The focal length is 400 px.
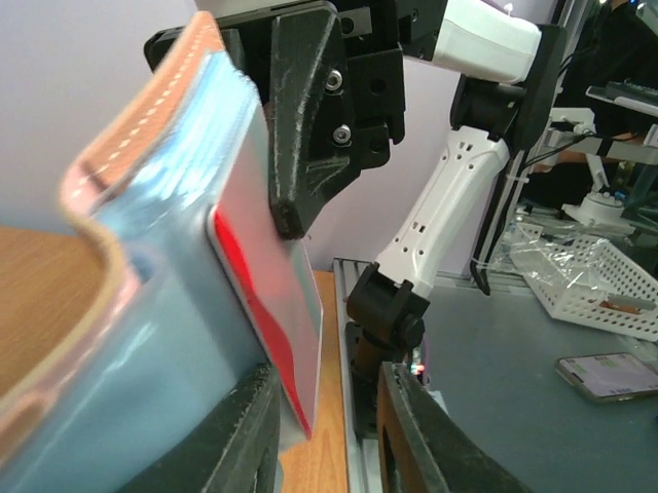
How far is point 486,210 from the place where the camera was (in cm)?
76.0

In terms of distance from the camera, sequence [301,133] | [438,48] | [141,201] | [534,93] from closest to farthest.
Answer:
[141,201]
[301,133]
[438,48]
[534,93]

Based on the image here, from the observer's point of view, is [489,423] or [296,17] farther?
[489,423]

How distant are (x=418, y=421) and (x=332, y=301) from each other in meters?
0.612

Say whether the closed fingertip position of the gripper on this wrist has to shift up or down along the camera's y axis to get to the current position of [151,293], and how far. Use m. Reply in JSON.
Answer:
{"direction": "up", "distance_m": 0.026}

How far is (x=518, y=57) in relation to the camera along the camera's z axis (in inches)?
14.81

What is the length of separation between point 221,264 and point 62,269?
677mm

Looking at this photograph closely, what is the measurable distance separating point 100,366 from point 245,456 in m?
0.029

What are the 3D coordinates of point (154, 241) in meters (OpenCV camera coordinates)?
(-0.028, 0.000, 0.066)

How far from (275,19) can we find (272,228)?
3.22 inches

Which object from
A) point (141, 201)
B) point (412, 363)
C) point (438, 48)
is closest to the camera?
point (141, 201)

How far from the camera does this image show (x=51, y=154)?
694 mm

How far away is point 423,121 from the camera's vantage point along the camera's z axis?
68.9cm

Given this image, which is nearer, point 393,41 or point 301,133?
point 301,133

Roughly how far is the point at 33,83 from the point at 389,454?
80.4cm

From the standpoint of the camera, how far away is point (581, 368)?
0.586 m

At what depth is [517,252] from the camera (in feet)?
2.626

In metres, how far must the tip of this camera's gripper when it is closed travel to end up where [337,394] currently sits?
0.428

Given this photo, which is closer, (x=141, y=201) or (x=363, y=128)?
(x=141, y=201)

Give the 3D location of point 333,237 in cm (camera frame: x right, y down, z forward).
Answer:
(1.5, -1.1, 78.7)

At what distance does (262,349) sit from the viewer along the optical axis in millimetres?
95

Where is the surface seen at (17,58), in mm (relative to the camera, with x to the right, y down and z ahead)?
(-487, -294, 631)

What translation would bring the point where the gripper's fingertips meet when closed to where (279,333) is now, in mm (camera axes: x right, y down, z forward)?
(-13, -11, 8)

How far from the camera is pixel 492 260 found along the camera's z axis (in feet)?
2.605

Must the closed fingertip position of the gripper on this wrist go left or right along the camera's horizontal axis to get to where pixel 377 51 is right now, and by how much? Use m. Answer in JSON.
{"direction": "right", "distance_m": 0.020}

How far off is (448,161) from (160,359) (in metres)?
0.435

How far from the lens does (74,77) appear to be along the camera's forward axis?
2.112 ft
